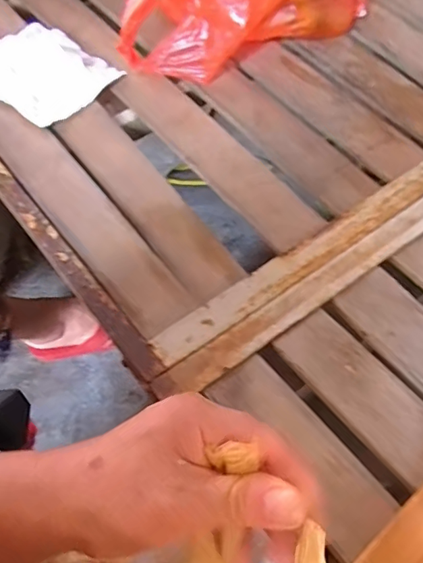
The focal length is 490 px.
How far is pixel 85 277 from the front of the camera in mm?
475

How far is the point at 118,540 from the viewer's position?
0.197 m

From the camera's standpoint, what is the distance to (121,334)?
43.7cm

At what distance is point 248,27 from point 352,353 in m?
0.394

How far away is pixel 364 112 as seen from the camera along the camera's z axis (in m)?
0.577

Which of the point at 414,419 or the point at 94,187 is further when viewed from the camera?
the point at 94,187

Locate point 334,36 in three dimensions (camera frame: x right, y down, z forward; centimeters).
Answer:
(15.6, -29.9, 65.4)

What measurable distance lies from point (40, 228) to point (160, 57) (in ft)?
0.837

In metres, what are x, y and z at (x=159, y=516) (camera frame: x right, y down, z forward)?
(-0.022, 0.098, 0.193)

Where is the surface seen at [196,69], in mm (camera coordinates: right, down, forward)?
(-15, -242, 618)

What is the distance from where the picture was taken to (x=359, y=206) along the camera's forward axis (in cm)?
49.8

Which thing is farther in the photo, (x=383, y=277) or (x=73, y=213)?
(x=73, y=213)

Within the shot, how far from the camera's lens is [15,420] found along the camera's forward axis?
10.92 inches

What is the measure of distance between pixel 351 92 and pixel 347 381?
1.204 feet

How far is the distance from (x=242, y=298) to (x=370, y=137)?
0.250 meters

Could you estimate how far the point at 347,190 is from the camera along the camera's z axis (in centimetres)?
52.4

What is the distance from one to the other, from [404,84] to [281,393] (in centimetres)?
42.2

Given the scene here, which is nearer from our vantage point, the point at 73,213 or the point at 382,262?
the point at 382,262

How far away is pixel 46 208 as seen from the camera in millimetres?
524

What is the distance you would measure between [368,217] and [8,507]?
1.332 ft

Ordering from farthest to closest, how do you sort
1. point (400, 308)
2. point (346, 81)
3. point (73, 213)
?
point (346, 81) → point (73, 213) → point (400, 308)

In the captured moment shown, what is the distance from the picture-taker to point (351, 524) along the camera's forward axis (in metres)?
0.330

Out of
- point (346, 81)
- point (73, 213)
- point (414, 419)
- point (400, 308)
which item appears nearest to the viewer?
point (414, 419)
